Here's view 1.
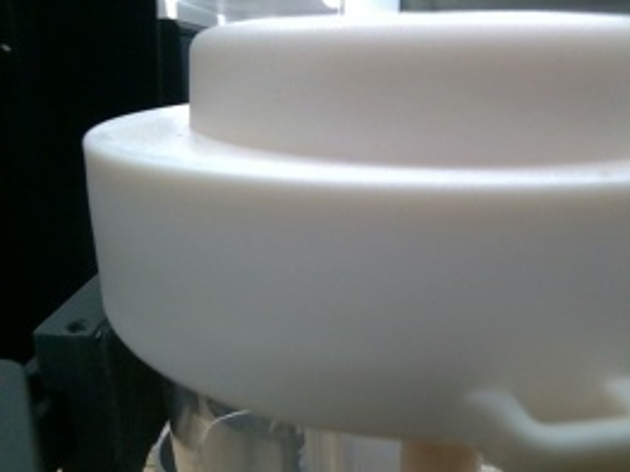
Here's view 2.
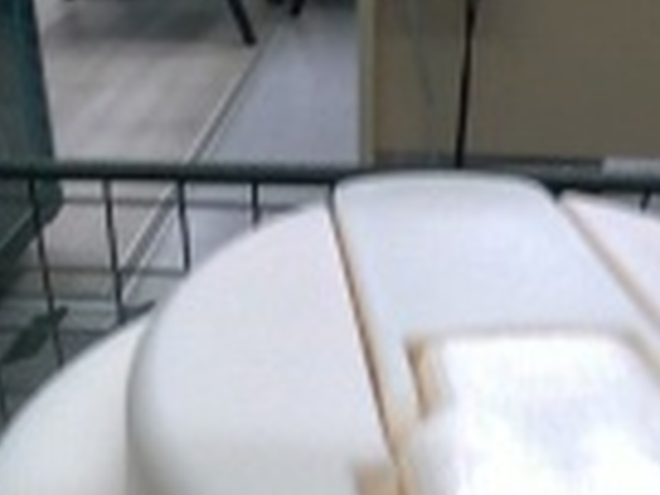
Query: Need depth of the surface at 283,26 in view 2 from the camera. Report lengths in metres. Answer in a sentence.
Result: I'd say 3.20 m.
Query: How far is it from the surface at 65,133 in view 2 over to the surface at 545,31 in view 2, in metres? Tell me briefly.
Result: Roughly 1.35 m in a straight line.
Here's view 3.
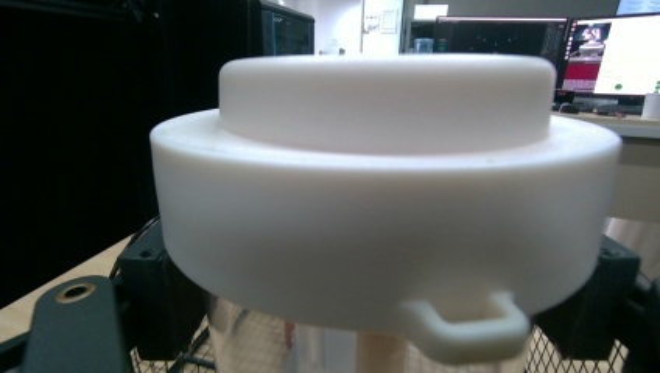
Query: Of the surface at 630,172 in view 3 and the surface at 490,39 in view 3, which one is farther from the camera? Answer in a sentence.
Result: The surface at 490,39 in view 3 lies farther out.
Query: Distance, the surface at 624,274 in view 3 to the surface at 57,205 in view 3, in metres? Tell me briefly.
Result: Around 1.40 m.
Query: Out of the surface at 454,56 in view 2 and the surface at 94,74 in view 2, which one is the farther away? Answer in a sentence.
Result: That's the surface at 94,74 in view 2.
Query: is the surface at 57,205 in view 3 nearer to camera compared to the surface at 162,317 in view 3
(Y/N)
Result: N
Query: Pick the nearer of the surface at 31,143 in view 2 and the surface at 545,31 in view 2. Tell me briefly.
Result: The surface at 545,31 in view 2, I think.
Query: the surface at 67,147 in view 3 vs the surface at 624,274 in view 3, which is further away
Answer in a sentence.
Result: I'd go with the surface at 67,147 in view 3.
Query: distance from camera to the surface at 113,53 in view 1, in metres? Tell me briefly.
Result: Depth: 1.31 m.
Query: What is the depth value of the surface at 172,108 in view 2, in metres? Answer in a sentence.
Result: Its depth is about 2.54 m.
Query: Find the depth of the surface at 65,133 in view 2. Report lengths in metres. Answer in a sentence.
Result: The surface at 65,133 in view 2 sits about 2.42 m away.
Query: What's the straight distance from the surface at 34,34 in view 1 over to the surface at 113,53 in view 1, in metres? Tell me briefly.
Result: Around 0.19 m.
